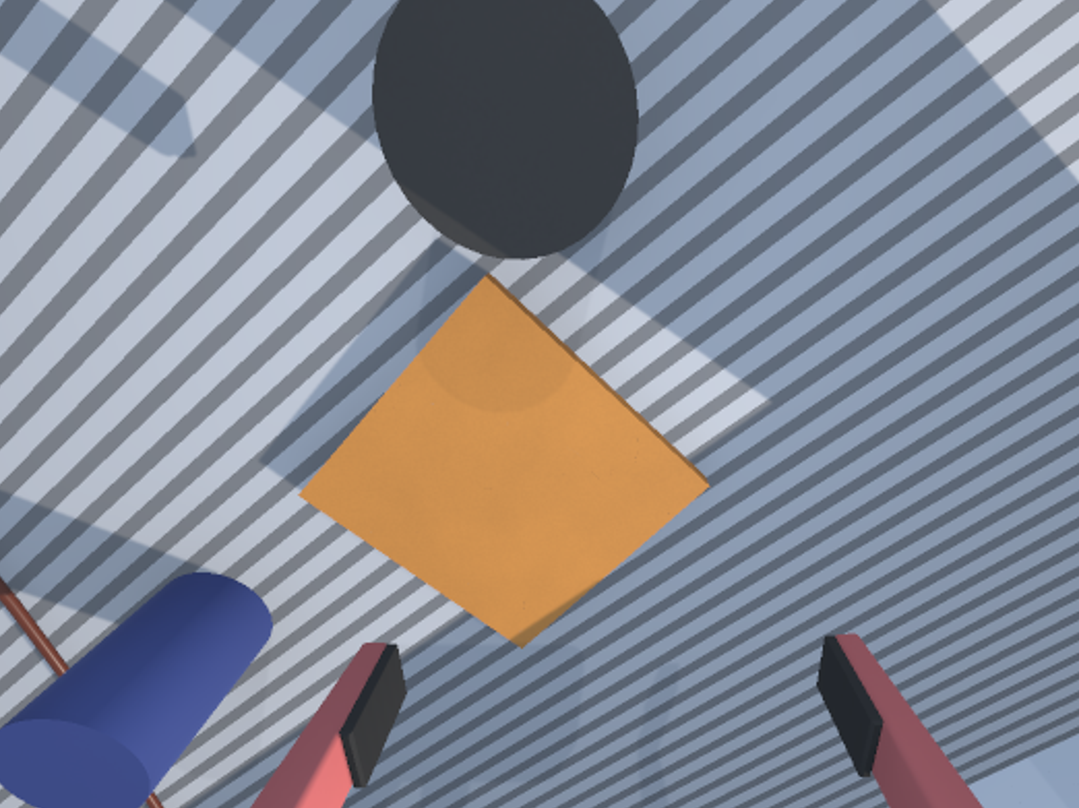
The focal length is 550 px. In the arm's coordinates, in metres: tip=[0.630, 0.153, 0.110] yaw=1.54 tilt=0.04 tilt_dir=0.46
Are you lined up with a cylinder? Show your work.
Cylinder: at (505, 108)
Going straight down, the gripper lands at: (605, 495)
Offset right in the image: about -0.013 m
Offset up in the image: about 0.080 m
Image right, in the arm's axes = (cos(yaw), sin(yaw)) = (cos(1.54), sin(1.54)) = (0.031, 1.000)
Image up, in the arm's axes = (-sin(yaw), cos(yaw)) = (-1.000, 0.031)
Move = offset right * image right + offset up * image up = -0.013 * (0.031, 1.000) + 0.080 * (-1.000, 0.031) = (-0.080, -0.011) m
Target = tip + move = (0.630, 0.153) + (-0.080, -0.011) = (0.550, 0.142) m
Distance to move = sqrt((-0.080)^2 + (-0.011)^2) = 0.081 m
Lined up (within 0.02 m)? 0.081 >= 0.02, so no
